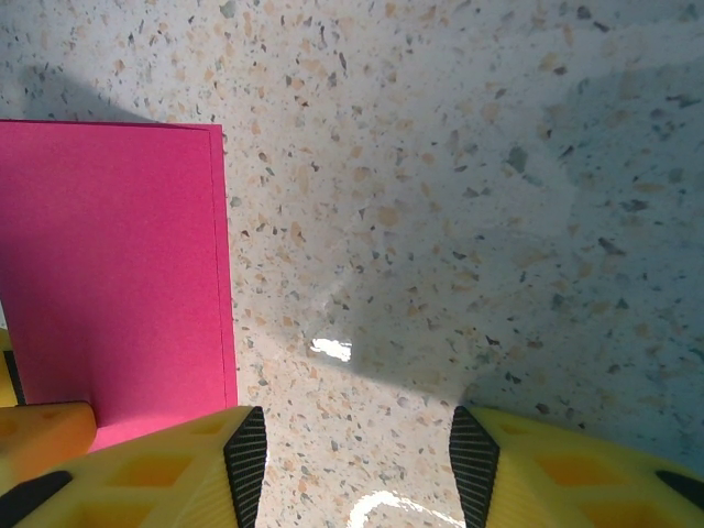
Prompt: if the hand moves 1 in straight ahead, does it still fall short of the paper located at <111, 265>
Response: yes

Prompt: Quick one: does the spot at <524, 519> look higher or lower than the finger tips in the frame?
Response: In the frame, the spot at <524, 519> appears lower than the finger tips.

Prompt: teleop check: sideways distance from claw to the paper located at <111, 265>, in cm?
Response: The side-to-side move that centers the gripper on the paper located at <111, 265> is 7 cm left.

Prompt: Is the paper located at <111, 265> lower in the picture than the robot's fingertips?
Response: No.

